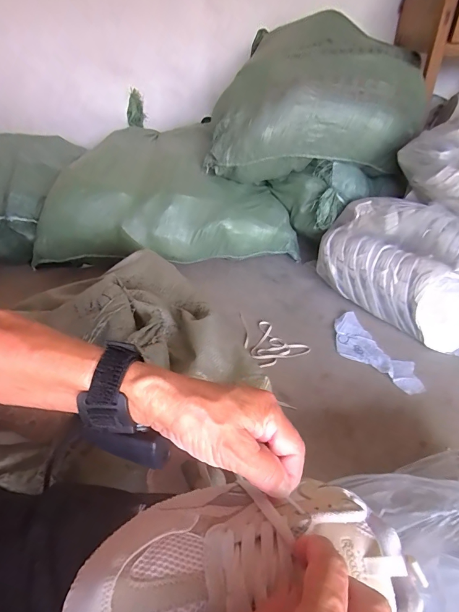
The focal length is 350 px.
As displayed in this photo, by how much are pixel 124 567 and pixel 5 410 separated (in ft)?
1.646

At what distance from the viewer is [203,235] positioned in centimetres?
119.4

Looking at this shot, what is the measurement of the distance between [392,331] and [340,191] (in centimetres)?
49.3

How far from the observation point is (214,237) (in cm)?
119.5

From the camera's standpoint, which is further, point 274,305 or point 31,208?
point 31,208

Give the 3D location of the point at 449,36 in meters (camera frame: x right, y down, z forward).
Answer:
(0.672, -0.822, 1.106)

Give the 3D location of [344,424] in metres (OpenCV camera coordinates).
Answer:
(0.269, 0.278, 0.811)

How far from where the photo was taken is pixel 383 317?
99.9cm

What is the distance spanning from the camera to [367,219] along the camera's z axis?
3.356 feet

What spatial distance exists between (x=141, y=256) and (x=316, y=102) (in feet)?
2.353

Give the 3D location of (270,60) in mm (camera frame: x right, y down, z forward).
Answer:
(143, -859, 1274)

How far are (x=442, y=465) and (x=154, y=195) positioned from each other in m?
1.109

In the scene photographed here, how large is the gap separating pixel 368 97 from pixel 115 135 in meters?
1.179

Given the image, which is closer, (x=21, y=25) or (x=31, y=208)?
(x=31, y=208)

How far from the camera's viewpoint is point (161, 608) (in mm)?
188

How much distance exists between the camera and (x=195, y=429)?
22.5cm

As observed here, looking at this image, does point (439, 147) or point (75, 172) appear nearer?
point (439, 147)

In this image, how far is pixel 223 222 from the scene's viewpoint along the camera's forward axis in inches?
46.91

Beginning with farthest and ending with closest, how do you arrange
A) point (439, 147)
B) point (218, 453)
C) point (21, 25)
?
point (21, 25) → point (439, 147) → point (218, 453)

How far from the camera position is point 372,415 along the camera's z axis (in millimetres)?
796

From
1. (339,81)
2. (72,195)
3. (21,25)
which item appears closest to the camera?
(339,81)

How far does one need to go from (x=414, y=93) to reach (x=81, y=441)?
125.4 centimetres

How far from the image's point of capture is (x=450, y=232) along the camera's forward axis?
0.842 meters
